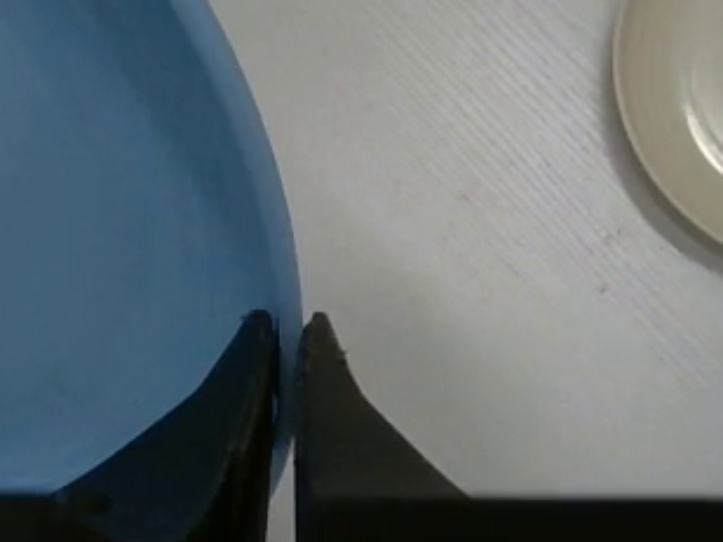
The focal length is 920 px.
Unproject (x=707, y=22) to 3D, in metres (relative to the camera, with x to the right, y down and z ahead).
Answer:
(0.165, -0.119, 0.438)

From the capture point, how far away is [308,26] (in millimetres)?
464

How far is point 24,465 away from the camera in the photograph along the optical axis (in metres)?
0.186

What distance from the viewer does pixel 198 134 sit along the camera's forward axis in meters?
0.152

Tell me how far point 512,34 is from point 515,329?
14.5 centimetres

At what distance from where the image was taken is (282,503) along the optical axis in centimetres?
7.6

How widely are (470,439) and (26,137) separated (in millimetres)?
315

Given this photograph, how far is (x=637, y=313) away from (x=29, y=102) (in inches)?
13.22

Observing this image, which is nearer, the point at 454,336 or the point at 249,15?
the point at 454,336

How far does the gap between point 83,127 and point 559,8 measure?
34.5cm

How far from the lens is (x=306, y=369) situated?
11.6 centimetres

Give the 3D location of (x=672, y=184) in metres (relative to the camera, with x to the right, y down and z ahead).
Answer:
(0.145, -0.041, 0.431)

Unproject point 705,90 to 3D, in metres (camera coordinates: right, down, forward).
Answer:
(0.162, -0.086, 0.435)

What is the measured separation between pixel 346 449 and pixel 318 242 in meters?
0.363

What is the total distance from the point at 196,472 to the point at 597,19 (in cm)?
41.0

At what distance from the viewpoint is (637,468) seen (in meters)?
0.422

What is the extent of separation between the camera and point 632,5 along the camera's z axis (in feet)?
1.445

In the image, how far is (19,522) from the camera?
0.109ft

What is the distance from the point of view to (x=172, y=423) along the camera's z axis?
0.096m

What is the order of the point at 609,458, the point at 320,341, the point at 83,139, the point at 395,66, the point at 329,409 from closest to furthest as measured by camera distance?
1. the point at 329,409
2. the point at 320,341
3. the point at 83,139
4. the point at 609,458
5. the point at 395,66

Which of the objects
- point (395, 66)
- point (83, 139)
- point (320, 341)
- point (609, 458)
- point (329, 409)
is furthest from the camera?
point (395, 66)

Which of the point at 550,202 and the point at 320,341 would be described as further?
the point at 550,202

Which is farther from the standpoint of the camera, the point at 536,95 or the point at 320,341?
the point at 536,95
